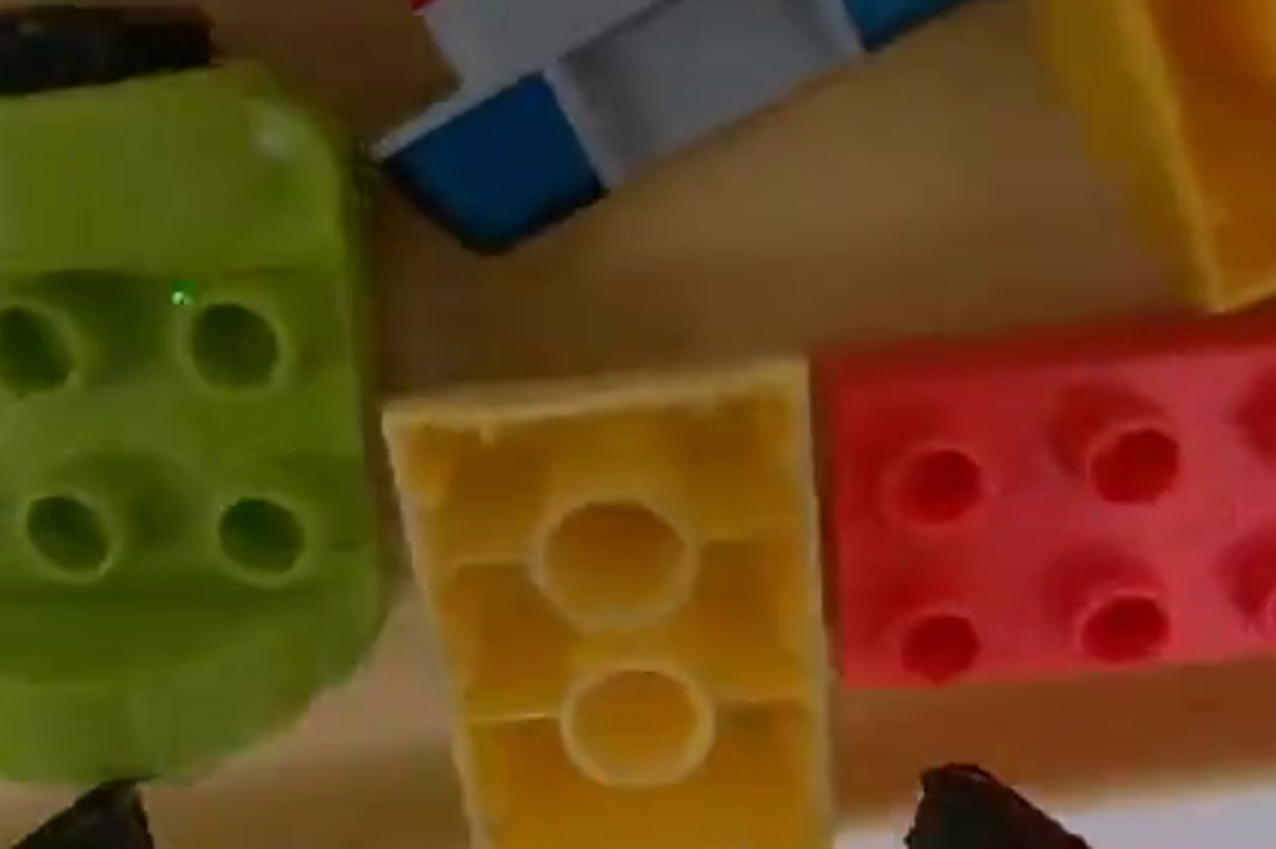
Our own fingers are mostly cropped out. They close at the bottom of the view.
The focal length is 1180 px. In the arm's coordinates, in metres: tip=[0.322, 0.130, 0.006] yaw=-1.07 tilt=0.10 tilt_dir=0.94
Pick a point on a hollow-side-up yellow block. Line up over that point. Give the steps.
Hollow-side-up yellow block: at (633, 642)
Where the gripper would land: (545, 755)
Error right in the picture ≈ 0.007 m
Error up in the picture ≈ 0.013 m
Picture right, in the arm's axes = (cos(yaw), sin(yaw)) = (cos(-1.07), sin(-1.07)) = (0.480, -0.877)
Picture up, in the arm's axes = (-sin(yaw), cos(yaw)) = (0.877, 0.480)
Move = error right * picture right + error up * picture up = 0.007 * (0.480, -0.877) + 0.013 * (0.877, 0.480) = (0.015, 0.000) m
Target = tip + move = (0.322, 0.130) + (0.015, 0.000) = (0.337, 0.130) m
Length of the move = sqrt(0.015^2 + 0.000^2) = 0.015 m
Lined up to begin with (within 0.02 m)? 0.015 < 0.02, so yes
